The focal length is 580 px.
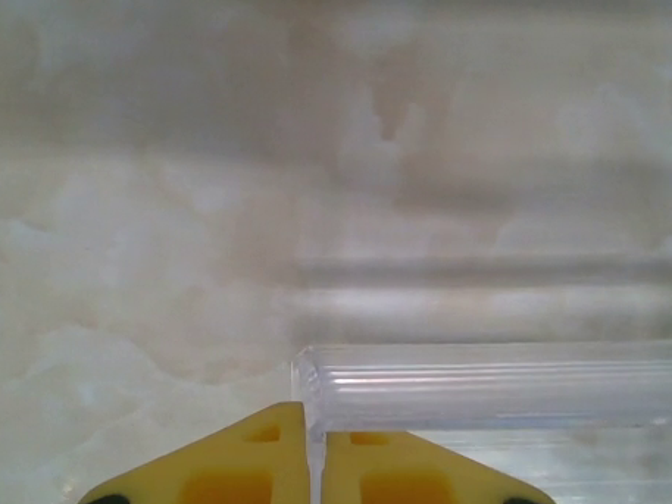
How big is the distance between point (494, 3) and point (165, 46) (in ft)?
0.26

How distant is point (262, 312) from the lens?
15.1cm

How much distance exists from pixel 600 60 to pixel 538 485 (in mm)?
116

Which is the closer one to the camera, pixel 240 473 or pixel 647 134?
pixel 240 473

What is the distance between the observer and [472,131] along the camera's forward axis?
144 mm

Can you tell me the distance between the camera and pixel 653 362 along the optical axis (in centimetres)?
16.1

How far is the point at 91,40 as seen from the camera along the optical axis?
133 millimetres

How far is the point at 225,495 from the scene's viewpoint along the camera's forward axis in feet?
0.24

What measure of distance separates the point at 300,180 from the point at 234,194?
1.7 cm

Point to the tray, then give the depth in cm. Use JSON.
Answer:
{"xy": [543, 382], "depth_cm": 16.0}

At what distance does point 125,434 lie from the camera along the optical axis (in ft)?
0.51

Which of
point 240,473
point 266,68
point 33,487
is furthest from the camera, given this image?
point 33,487

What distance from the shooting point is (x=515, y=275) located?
153mm

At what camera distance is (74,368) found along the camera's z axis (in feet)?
0.49

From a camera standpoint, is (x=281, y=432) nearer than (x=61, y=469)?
Yes

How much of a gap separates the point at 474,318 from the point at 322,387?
4.4cm

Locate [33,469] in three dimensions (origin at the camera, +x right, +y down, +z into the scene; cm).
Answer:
(-8.3, 6.0, 15.6)

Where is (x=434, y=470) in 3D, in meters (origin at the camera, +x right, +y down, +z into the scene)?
(0.012, 0.027, 0.072)
